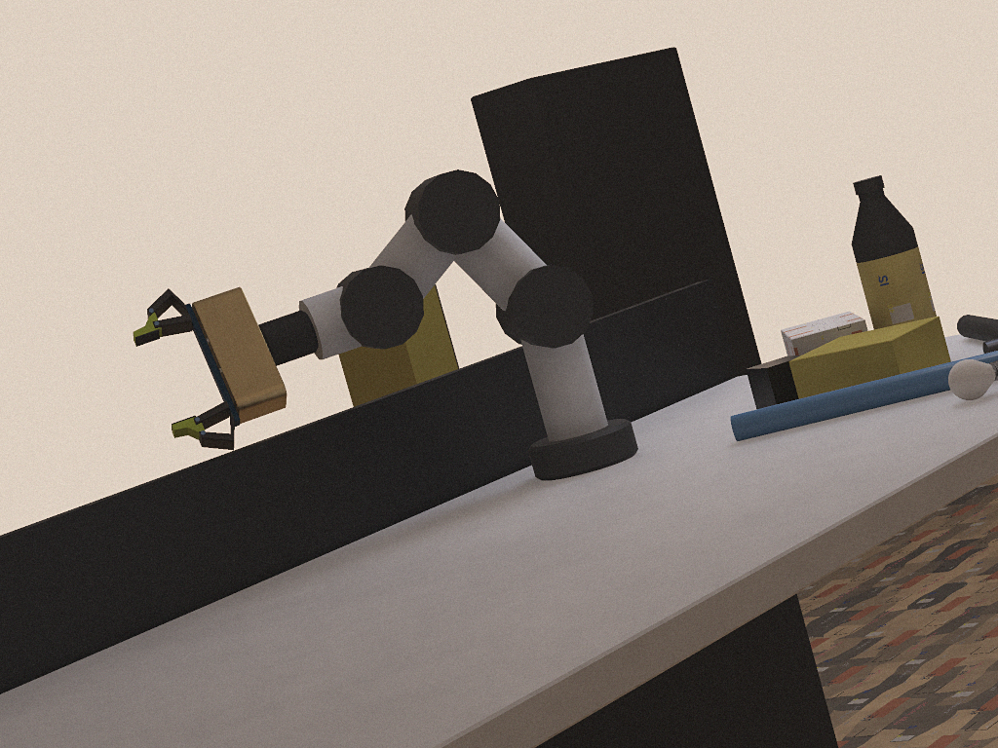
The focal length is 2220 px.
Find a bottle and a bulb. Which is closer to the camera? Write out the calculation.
Bottle: pixel (889, 260), depth ~ 224.6 cm
Bulb: pixel (972, 378), depth ~ 192.2 cm
Depths: 192.2 < 224.6
Closer to the camera: bulb
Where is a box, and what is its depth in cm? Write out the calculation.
Position in the image: (870, 356)
Edge pixels: (792, 374), (943, 337)
Span in the image = sqrt((943 - 792)**2 + (374 - 337)**2) = 155 px
Actual span ~ 15.7 cm
Distance from the camera = focal length * actual span / span in the image = 2220 * 15.7 / 155 = 224.9 cm
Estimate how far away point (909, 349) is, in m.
2.119
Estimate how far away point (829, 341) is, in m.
2.252
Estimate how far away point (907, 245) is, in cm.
225.0
